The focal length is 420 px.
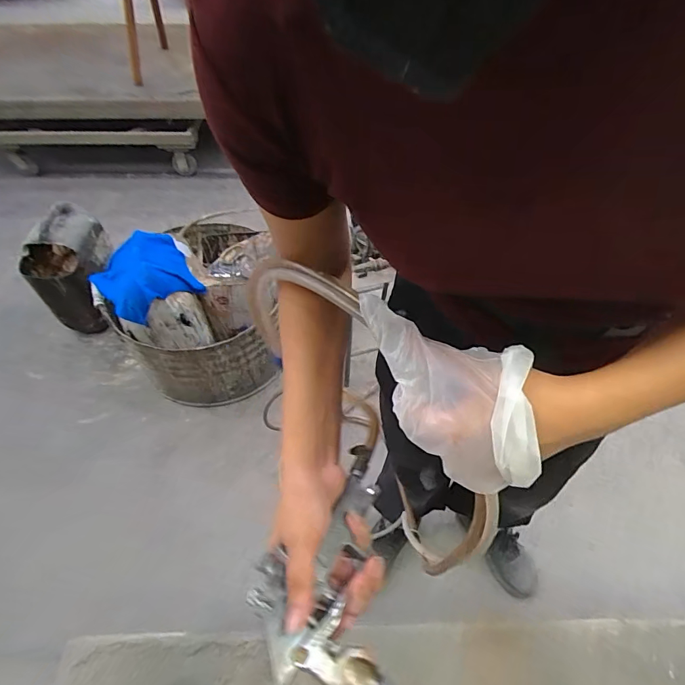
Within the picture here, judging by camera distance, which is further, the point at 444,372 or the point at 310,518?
the point at 310,518

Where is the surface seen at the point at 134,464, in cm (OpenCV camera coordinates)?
(-59.1, 34.7, 120.0)

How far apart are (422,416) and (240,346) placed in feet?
3.201

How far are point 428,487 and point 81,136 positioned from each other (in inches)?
72.70

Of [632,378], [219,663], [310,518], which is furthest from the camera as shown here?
[219,663]

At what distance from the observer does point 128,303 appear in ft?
3.413

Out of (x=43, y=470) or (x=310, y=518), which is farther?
(x=43, y=470)

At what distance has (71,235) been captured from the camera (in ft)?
4.092

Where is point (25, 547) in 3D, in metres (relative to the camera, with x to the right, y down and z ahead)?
(-0.867, 0.562, 1.154)

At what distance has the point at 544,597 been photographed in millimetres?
1122

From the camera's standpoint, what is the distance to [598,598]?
111.9cm

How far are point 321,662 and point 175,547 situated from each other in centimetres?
97.8

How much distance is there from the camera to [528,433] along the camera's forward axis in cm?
26.7

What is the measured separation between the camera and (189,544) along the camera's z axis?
3.679 ft

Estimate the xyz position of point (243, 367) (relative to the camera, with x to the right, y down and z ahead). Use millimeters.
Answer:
(-300, 75, 1278)

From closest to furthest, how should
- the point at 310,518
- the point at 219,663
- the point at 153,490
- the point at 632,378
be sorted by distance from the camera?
the point at 632,378 → the point at 310,518 → the point at 219,663 → the point at 153,490

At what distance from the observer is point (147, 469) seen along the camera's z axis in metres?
1.205

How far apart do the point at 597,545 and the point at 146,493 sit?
4.224 feet

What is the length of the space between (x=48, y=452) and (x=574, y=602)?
1.508 m

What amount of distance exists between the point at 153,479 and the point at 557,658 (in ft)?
3.386

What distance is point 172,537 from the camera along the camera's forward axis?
111.9 centimetres

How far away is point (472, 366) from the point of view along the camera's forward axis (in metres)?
0.289

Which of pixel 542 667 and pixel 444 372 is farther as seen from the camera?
pixel 542 667
